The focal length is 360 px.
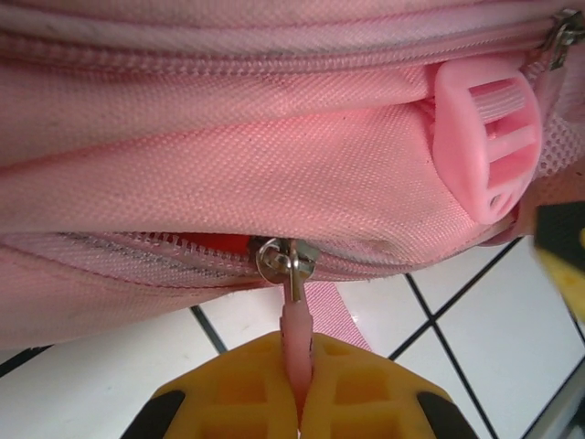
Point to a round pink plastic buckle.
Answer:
[484, 137]

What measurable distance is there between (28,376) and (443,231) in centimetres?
14.9

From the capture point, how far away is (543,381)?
0.227m

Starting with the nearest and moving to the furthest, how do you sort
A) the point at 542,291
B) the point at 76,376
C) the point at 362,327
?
the point at 76,376
the point at 362,327
the point at 542,291

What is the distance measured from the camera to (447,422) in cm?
5.5

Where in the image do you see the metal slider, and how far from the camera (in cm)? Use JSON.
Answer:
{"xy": [286, 259], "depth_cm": 8.7}

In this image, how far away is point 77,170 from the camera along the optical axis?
0.068 metres

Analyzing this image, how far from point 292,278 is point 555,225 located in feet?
0.256

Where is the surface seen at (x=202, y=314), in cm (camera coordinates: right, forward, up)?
(-3.7, 15.2, -3.9)

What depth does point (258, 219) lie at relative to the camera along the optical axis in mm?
81

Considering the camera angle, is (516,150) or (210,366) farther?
(516,150)

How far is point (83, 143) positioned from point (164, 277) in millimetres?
35

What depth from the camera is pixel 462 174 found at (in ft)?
0.324

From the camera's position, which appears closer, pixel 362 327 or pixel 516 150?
pixel 516 150

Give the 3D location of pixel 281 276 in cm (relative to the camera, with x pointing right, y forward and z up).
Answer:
(-0.2, 8.8, -1.3)

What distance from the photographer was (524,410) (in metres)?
0.219

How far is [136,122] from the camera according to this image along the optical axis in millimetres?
67

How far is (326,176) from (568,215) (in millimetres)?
74

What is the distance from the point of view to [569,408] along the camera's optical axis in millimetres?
233
